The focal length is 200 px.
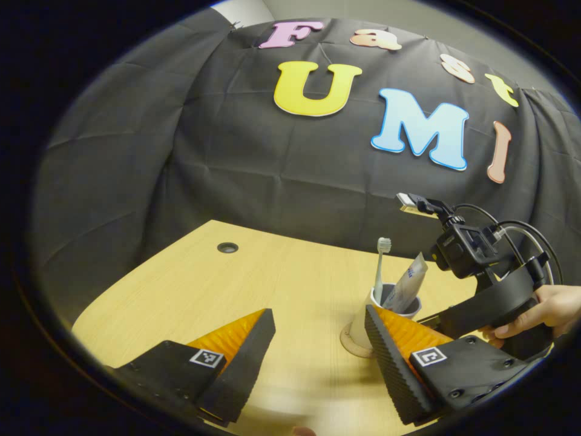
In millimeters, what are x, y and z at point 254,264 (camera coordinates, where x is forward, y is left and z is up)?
(468, 93, -130)

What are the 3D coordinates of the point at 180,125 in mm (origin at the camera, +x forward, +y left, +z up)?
(712, 544, 494)

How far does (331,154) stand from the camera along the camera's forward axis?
0.65 meters

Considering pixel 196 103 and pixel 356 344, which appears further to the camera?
pixel 196 103

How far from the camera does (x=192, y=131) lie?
0.71m

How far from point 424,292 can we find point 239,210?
0.71 meters

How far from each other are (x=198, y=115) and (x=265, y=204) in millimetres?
578

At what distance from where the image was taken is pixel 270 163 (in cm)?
69.6

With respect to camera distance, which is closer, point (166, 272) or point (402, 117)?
point (166, 272)

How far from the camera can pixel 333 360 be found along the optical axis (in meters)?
0.21

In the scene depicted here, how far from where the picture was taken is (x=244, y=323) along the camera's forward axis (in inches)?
4.42

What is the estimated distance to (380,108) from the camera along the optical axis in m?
0.57

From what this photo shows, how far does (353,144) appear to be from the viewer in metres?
0.63

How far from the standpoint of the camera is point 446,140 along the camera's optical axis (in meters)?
0.50

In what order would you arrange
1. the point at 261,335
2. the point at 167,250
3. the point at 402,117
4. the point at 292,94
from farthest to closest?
the point at 292,94
the point at 402,117
the point at 167,250
the point at 261,335

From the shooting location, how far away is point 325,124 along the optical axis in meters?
0.63

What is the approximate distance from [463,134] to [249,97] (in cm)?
88.7

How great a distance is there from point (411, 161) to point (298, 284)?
61.3 cm

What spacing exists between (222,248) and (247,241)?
0.09 metres

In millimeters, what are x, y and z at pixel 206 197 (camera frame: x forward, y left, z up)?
(767, 359, 100)

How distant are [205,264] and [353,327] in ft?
1.16

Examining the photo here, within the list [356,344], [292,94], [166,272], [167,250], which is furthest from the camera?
[292,94]

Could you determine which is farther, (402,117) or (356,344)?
(402,117)
